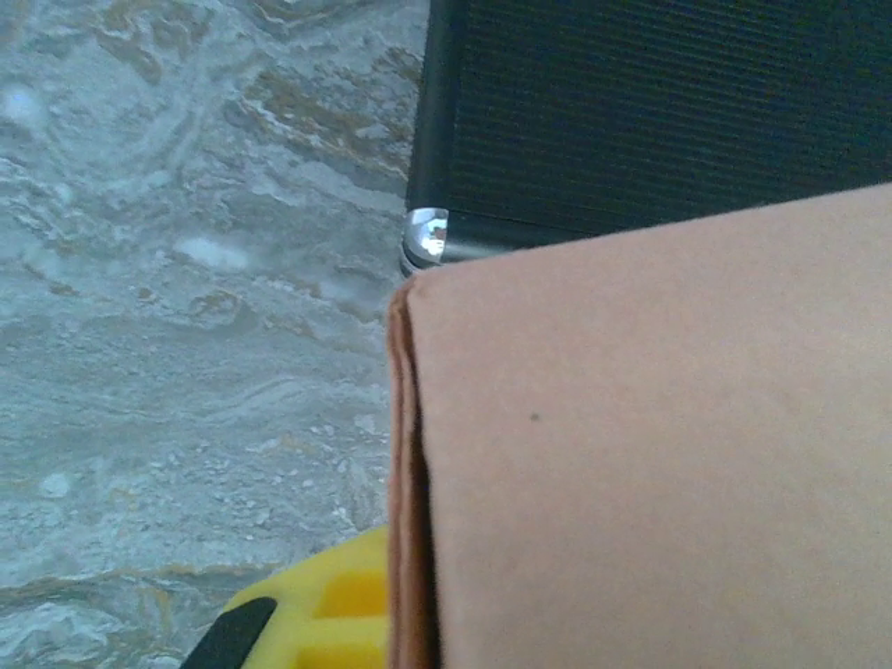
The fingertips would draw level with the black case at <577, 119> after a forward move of 6.5 inches.
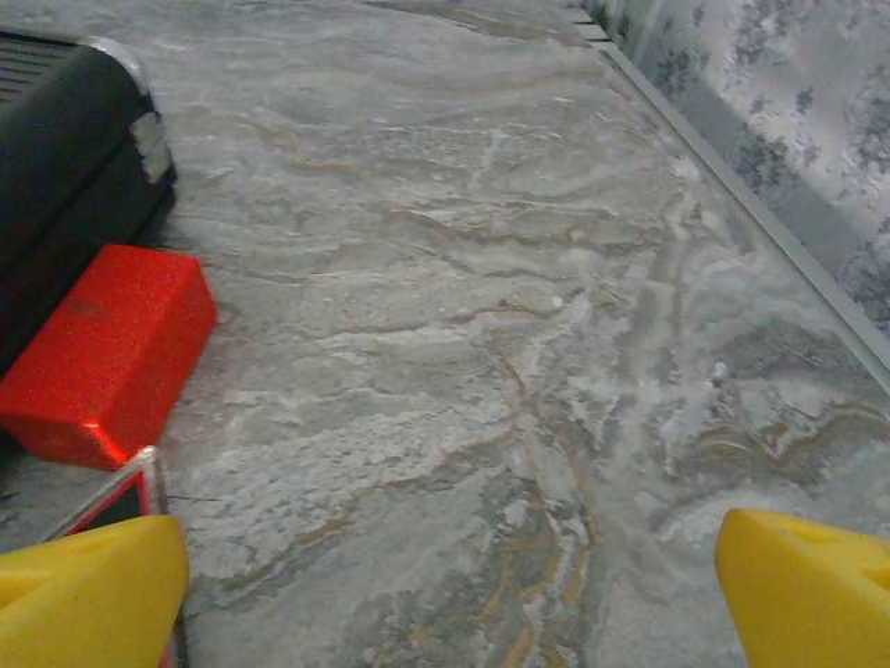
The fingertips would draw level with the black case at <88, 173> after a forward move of 3.7 inches.
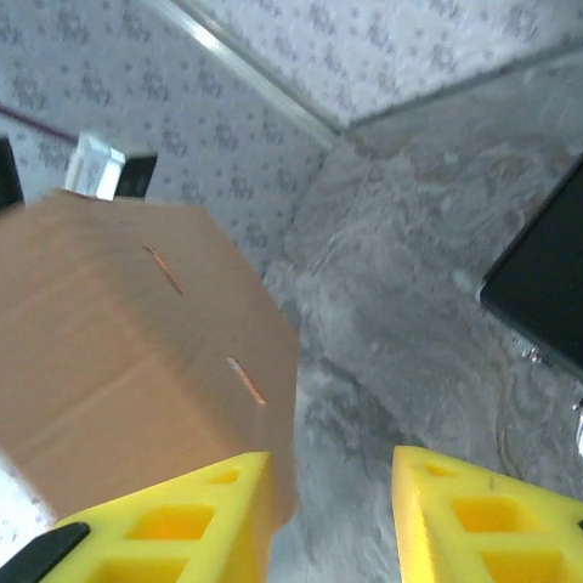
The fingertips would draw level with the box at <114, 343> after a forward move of 0.9 inches.
